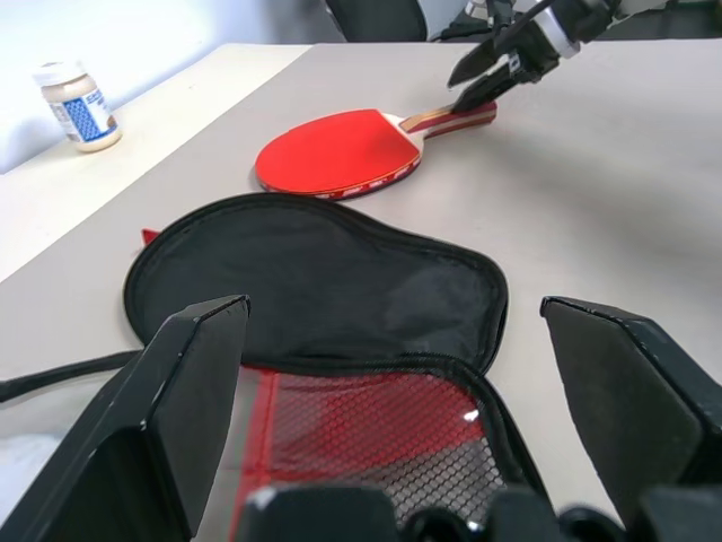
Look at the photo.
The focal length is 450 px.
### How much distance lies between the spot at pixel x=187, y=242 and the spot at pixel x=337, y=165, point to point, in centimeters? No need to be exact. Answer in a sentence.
distance from the spot at pixel x=187, y=242 to the spot at pixel x=337, y=165 is roughly 16 centimeters

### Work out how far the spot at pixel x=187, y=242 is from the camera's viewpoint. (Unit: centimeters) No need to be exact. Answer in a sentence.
Relative to the camera, the spot at pixel x=187, y=242 sits at a depth of 38 centimeters.

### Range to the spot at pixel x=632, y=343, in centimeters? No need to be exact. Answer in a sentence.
The spot at pixel x=632, y=343 has a depth from the camera of 7 centimeters.

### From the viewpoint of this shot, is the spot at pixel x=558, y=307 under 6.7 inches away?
yes

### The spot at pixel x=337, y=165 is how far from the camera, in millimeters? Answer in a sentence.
The spot at pixel x=337, y=165 lies at roughly 443 millimeters from the camera.

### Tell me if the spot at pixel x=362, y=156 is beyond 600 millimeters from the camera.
no

